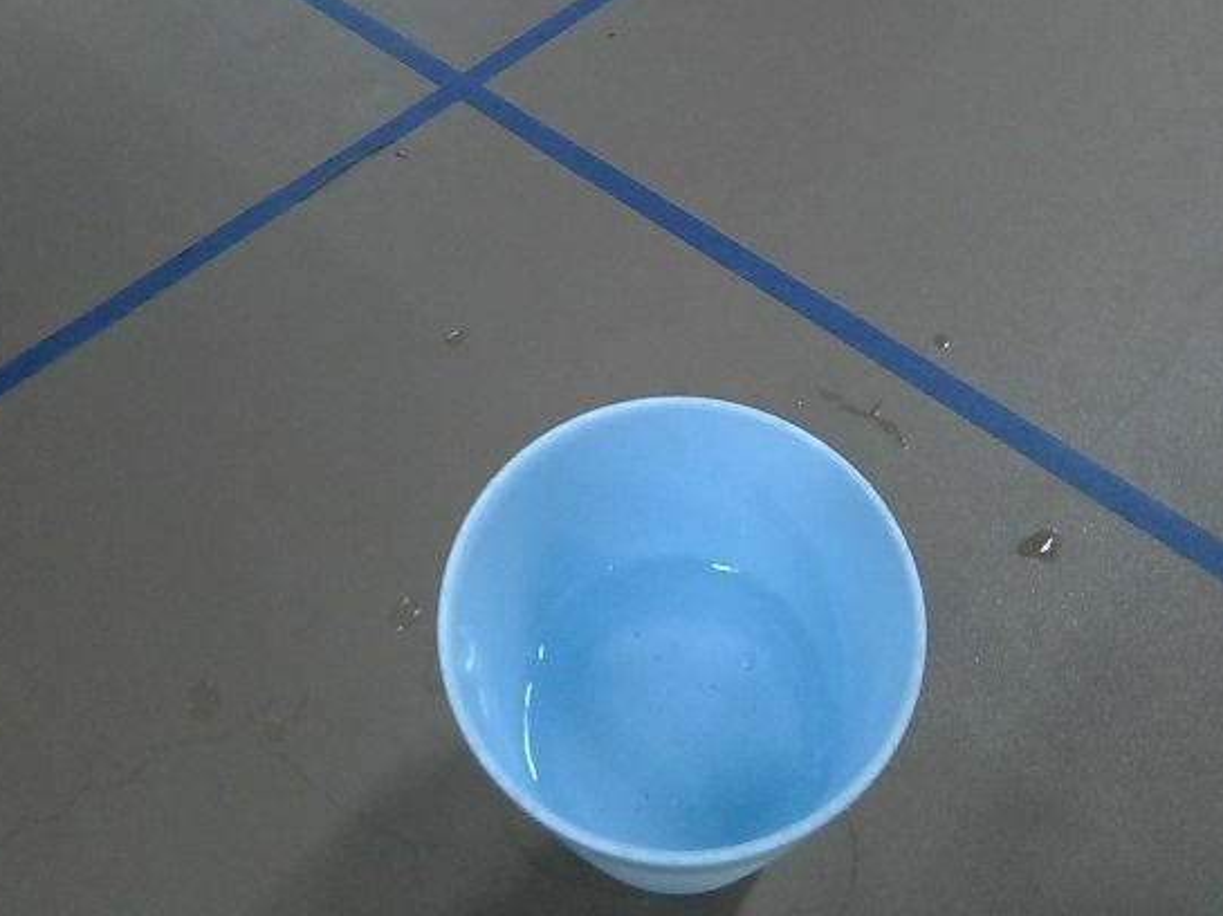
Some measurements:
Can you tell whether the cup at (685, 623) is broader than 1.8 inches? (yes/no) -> Yes.
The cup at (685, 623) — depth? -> Approximately 9.3 inches.
